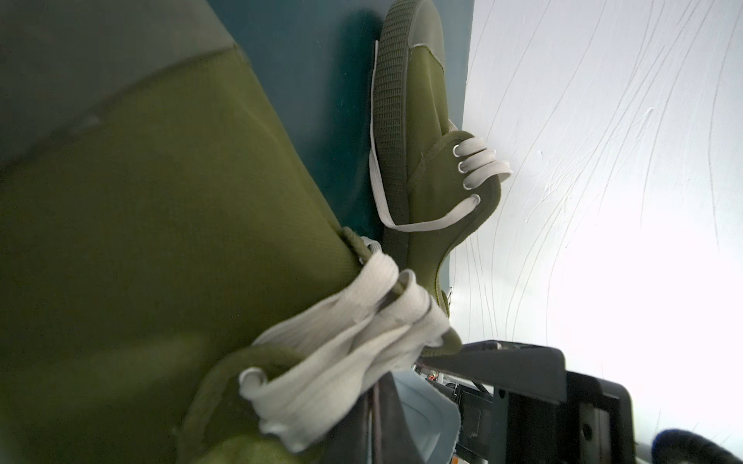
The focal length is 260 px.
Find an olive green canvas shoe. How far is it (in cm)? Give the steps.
Position in the image: (437, 173)
Edge pixels: (369, 162), (484, 142)
Span in pixels = sqrt((484 - 369)**2 + (162 - 142)**2) = 117 px
Physical span ~ 8.6 cm
Depth = focal length * physical span / span in pixels = 260 * 8.6 / 117 = 19.1 cm
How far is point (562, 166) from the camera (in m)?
0.52
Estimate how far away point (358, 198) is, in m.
0.21
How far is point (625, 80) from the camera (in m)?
0.45
